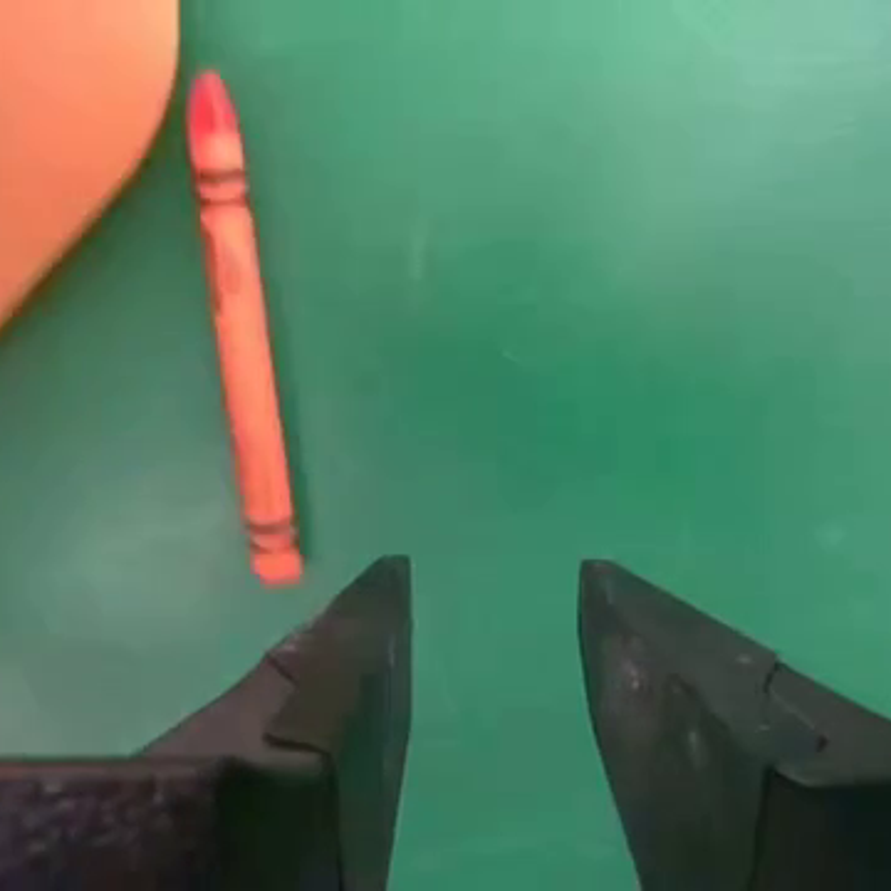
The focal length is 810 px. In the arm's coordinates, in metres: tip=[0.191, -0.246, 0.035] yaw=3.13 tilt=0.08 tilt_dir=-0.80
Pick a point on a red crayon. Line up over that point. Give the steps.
Red crayon: at (236, 372)
Going straight down, the gripper lands at: (494, 495)
Gap right in the picture ≈ -0.045 m
Gap up in the picture ≈ 0.022 m
Picture right, in the arm's axes = (cos(yaw), sin(yaw)) = (cos(3.13), sin(3.13)) = (-1.000, 0.012)
Picture up, in the arm's axes = (-sin(yaw), cos(yaw)) = (-0.012, -1.000)
Move = gap right × picture right + gap up × picture up = -0.045 × (-1.000, 0.012) + 0.022 × (-0.012, -1.000) = (0.045, -0.023) m
Goal = tip + move = (0.191, -0.246) + (0.045, -0.023) = (0.236, -0.269) m
Length of the move = √(0.045² + (-0.023)²) = 0.051 m
Already lined up (within 0.02 m)? 0.051 ≥ 0.02, so no
